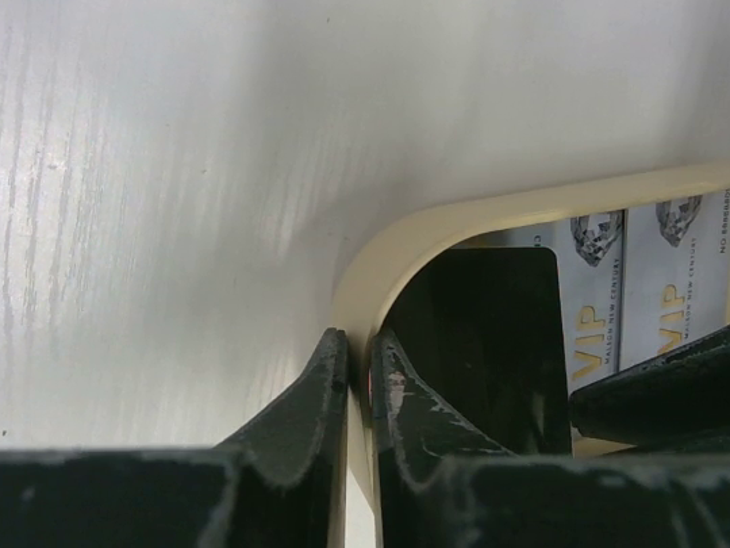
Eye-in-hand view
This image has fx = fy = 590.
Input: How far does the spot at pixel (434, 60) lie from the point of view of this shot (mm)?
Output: The camera is 171mm from the spot at pixel (434, 60).
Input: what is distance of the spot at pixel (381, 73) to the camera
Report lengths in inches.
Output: 6.6in.
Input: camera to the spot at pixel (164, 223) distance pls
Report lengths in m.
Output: Somewhere near 0.157m.
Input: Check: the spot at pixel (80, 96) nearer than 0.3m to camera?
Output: yes
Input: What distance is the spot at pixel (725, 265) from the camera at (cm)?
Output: It's 22.0cm away.
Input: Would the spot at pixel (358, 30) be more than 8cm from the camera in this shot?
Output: yes
